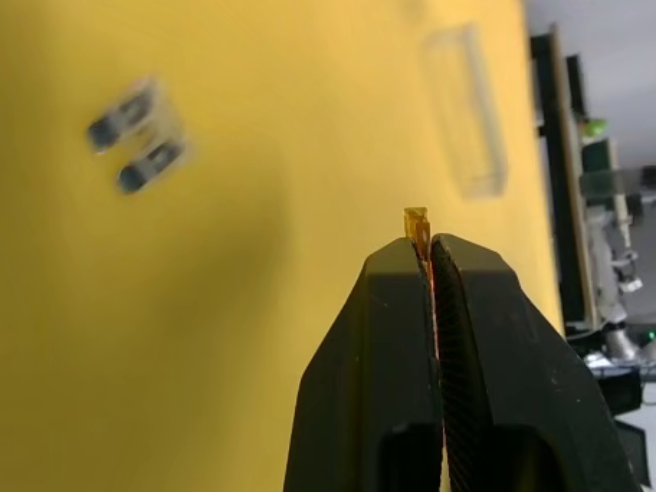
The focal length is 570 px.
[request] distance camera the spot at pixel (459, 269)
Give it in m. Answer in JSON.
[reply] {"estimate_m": 0.078}
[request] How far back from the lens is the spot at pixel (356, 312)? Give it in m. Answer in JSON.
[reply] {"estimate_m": 0.075}
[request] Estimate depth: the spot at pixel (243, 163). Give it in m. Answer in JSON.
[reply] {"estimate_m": 0.137}
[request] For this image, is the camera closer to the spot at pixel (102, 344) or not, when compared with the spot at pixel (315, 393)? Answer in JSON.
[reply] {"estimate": false}
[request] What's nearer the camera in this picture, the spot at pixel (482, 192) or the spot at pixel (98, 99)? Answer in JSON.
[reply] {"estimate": "spot at pixel (98, 99)"}
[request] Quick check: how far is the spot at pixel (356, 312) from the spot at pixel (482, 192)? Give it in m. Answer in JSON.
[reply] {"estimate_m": 0.262}
